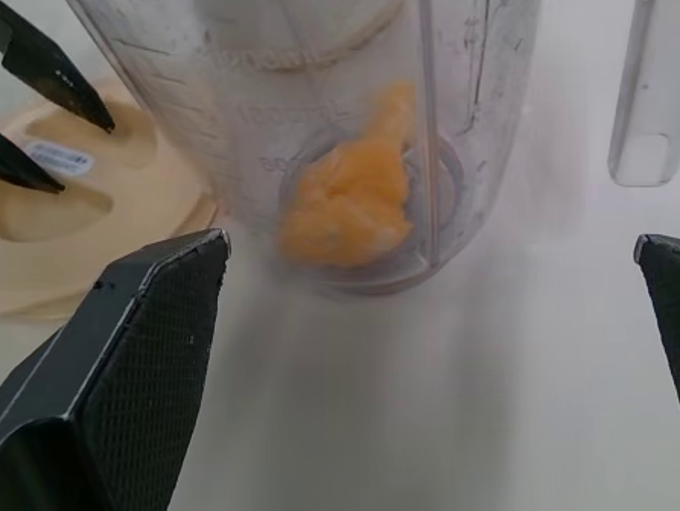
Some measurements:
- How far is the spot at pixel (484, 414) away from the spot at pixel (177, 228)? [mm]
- 137 mm.
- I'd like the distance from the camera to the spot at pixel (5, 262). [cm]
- 24.7 cm.
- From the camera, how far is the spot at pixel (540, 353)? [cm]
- 19.0 cm.
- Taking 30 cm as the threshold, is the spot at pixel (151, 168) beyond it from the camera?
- No.
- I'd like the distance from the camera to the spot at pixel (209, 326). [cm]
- 9.4 cm.
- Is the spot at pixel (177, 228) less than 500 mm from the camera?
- Yes.
